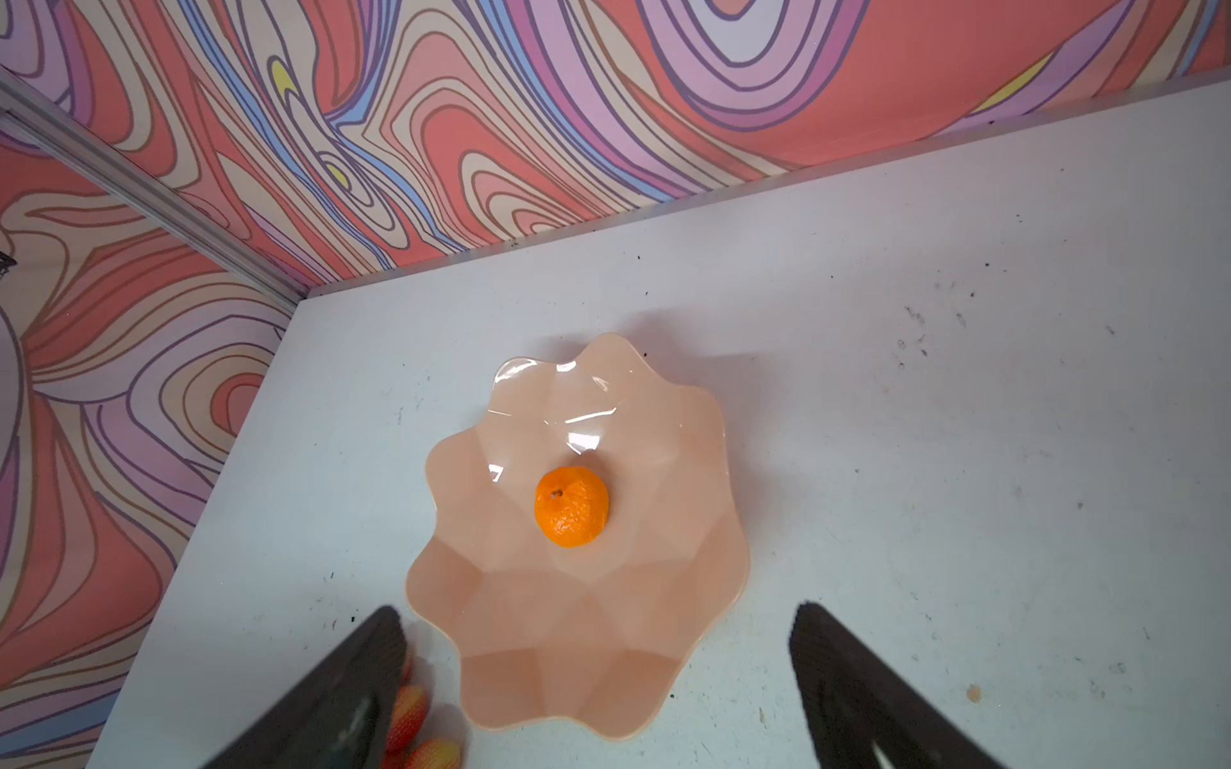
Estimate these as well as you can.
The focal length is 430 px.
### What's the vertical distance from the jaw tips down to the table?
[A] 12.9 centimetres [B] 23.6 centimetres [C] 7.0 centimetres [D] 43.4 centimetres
[B]

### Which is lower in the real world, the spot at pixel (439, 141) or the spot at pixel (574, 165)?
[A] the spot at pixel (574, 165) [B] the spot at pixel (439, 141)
[A]

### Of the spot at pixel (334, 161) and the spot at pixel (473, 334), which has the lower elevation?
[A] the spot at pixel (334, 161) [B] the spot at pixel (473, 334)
[B]

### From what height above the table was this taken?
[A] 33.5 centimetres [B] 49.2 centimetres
[A]

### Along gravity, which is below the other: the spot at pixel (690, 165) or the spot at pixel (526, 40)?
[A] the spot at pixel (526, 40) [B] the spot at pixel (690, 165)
[B]

